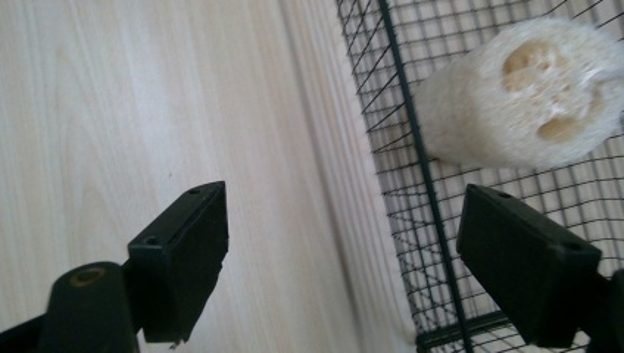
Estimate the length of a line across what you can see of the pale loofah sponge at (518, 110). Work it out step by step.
Actual size ≈ 5.9 cm
Edge pixels: (518, 25), (518, 166)
Size in pixels = 166 − 25 = 141 px
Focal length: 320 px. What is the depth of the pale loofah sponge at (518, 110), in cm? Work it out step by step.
Distance = focal length × actual size / size in pixels = 320 × 5.9 / 141 = 13.4 cm
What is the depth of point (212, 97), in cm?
20.0
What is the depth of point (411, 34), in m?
0.212
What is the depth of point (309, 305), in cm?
19.7
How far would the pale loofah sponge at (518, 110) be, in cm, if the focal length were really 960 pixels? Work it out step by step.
Distance = focal length × actual size / size in pixels = 960 × 5.9 / 141 = 40.2 cm
